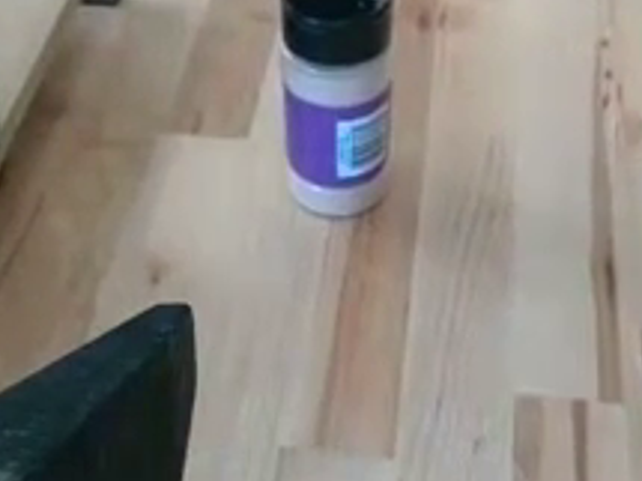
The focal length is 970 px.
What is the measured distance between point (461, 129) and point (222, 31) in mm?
151

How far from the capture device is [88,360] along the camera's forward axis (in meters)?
0.089

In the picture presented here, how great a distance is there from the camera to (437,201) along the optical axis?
17.81 inches

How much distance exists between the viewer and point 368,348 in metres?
0.401

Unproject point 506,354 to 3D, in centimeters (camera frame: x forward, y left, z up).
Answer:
(39.8, -7.6, -4.6)

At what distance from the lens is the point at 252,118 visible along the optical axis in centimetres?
49.1

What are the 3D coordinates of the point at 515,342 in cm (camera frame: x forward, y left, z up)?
(40.2, -8.1, -4.1)

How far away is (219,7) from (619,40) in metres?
0.227

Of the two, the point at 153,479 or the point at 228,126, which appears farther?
the point at 228,126

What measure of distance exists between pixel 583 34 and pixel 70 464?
0.505 metres

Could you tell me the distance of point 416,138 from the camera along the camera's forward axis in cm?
48.0

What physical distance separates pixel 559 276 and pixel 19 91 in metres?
0.256

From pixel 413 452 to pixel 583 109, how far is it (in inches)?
8.48

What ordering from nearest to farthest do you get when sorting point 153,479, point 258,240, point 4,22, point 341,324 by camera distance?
point 153,479
point 341,324
point 258,240
point 4,22

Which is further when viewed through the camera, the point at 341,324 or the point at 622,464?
the point at 341,324

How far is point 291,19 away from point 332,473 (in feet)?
0.570

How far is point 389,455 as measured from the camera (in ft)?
1.217

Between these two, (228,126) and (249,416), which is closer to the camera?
(249,416)

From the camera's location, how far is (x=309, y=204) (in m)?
0.447

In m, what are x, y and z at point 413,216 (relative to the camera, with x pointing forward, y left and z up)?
(0.447, -0.043, 0.012)

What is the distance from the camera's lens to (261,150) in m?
0.475

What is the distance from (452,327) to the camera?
1.336 ft

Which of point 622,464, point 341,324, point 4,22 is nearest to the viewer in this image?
point 622,464
